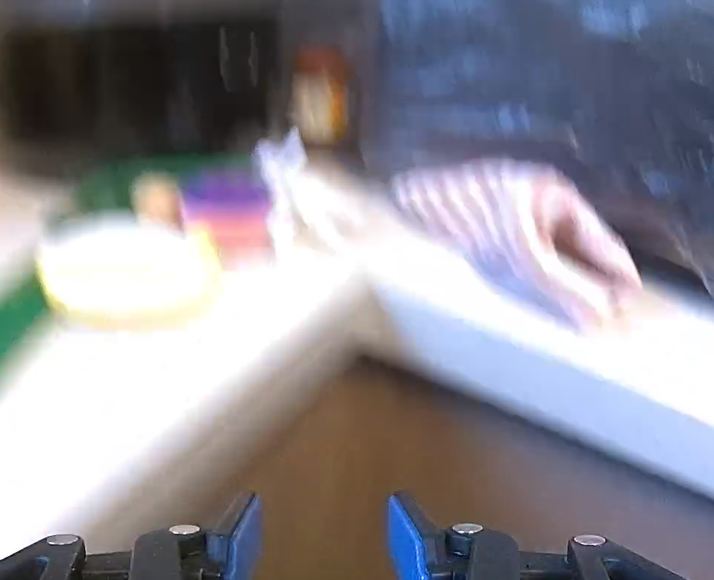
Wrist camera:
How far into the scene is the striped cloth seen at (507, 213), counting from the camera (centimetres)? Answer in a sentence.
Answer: I'd say 40.8 centimetres.
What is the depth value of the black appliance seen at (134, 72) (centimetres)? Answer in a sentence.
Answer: The camera is 39.8 centimetres from the black appliance seen at (134, 72).
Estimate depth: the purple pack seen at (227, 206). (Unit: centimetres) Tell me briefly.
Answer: Around 38.8 centimetres.
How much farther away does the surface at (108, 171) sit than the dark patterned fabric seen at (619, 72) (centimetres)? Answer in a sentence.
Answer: I'd say 7.0 centimetres.
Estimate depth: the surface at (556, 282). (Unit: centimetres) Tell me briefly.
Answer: Somewhere near 37.0 centimetres.
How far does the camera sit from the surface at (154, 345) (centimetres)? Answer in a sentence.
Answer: Its depth is about 28.6 centimetres.
